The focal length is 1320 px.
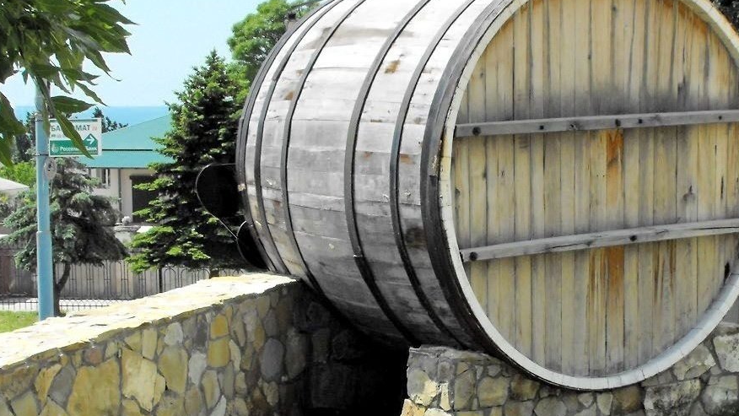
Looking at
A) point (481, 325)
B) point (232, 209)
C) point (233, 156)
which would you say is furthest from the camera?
point (233, 156)

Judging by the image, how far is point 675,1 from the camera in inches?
287

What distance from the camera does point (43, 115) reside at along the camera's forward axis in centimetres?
435

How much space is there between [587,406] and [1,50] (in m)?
4.14

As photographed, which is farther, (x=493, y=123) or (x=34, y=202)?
(x=34, y=202)

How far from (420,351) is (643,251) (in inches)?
57.1

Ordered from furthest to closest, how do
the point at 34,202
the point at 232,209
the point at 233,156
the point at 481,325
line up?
the point at 34,202 > the point at 233,156 > the point at 232,209 > the point at 481,325

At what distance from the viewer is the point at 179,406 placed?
21.4 feet

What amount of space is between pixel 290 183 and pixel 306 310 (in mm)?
1011

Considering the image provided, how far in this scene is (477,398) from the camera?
6.72m

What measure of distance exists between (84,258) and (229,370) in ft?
53.6

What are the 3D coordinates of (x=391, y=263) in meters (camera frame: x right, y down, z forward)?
(0.11, 0.28, 6.57)

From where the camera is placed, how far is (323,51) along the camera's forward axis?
7307 millimetres

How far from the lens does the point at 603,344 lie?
719 centimetres

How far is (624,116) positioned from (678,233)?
2.57ft

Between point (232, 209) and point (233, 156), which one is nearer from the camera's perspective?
point (232, 209)

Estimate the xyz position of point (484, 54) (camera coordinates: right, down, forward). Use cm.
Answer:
(57, -77, 656)

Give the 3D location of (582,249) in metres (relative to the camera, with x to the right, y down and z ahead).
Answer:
(1.14, 0.22, 7.03)

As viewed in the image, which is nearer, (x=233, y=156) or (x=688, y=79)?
(x=688, y=79)

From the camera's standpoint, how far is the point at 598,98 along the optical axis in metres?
7.06

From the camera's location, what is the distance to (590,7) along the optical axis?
6.95 metres

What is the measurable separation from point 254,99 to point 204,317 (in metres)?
1.57

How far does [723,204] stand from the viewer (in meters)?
7.61
